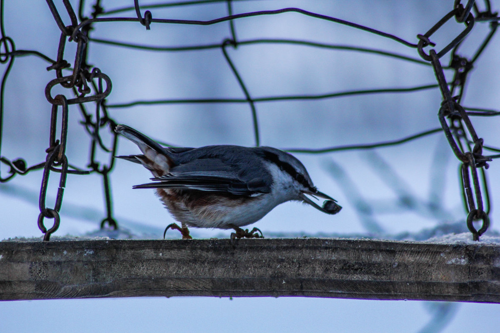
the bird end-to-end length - 14 cm
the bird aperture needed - 5 cm
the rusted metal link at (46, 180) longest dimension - 3 cm
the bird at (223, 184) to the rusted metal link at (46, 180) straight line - 11 cm
